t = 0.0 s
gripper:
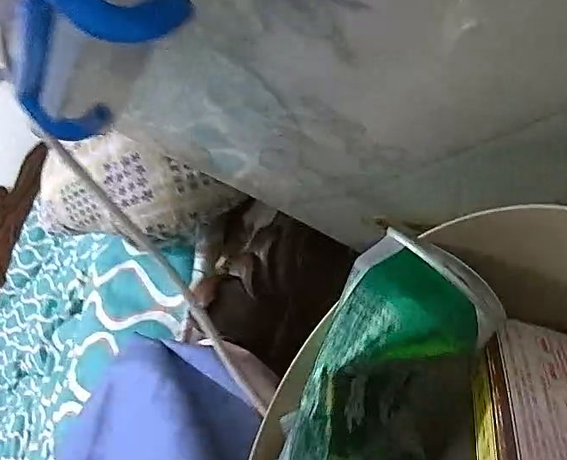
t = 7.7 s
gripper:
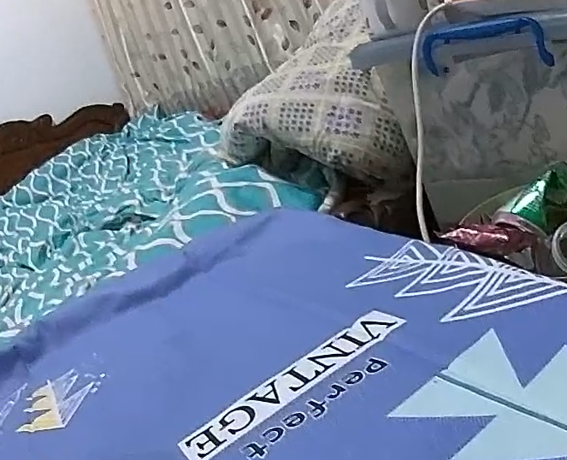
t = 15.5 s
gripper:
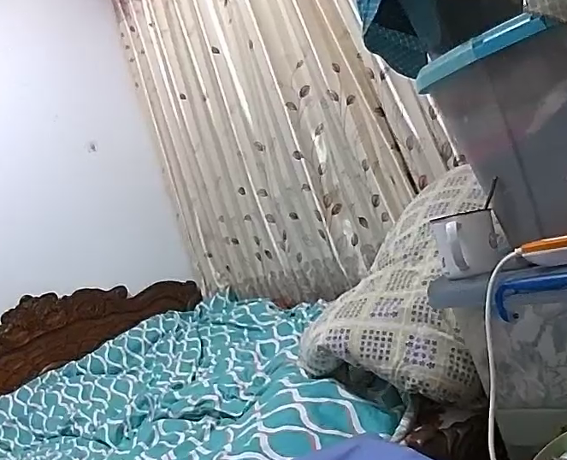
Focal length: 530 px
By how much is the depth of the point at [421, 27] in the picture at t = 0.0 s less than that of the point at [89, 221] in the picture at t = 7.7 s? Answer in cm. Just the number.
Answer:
122.5
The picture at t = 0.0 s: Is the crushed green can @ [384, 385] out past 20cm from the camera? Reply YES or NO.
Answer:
NO
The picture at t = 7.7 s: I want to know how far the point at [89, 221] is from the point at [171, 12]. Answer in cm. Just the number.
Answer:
110.4
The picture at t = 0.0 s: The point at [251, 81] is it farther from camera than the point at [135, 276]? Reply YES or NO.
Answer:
NO
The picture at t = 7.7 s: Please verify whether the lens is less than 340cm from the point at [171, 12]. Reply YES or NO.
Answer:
YES
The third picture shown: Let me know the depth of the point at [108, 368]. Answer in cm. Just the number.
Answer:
214.5
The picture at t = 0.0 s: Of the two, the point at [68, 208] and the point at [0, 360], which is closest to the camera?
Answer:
point at [68, 208]
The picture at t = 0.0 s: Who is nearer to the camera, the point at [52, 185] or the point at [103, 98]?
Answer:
point at [103, 98]
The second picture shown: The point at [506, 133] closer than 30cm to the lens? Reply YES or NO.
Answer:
NO
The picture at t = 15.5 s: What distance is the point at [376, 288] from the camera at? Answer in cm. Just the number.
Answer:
94.9
